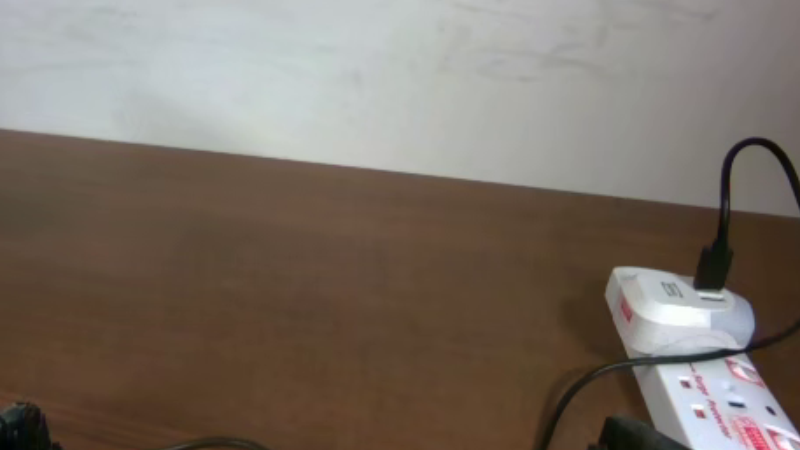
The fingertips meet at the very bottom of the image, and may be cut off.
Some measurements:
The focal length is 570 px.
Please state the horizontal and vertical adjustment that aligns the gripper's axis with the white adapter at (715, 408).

206 millimeters right, then 141 millimeters down

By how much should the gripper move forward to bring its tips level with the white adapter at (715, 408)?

163 millimeters

